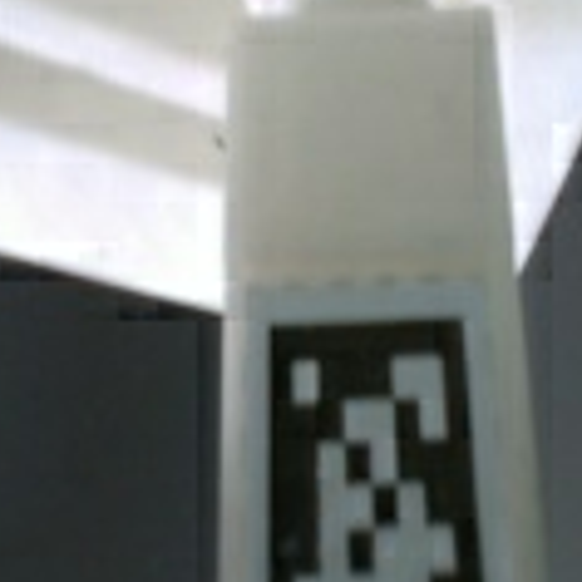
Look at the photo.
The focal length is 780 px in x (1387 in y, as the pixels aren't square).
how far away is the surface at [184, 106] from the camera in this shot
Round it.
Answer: Somewhere near 0.14 m.
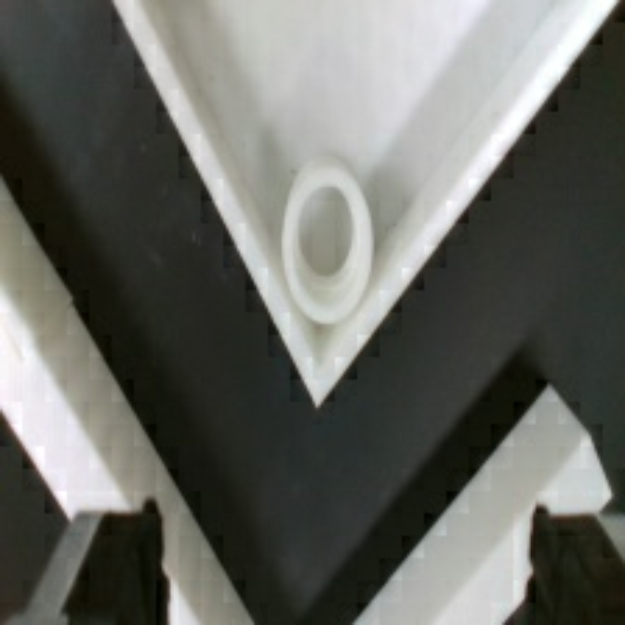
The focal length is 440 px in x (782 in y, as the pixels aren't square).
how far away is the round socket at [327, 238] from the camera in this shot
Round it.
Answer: Somewhere near 0.18 m.
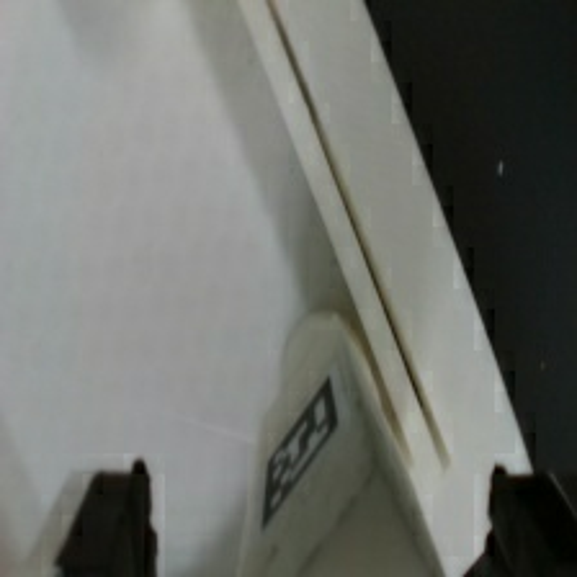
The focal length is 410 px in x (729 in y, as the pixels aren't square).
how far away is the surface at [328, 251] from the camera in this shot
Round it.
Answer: Somewhere near 0.14 m.
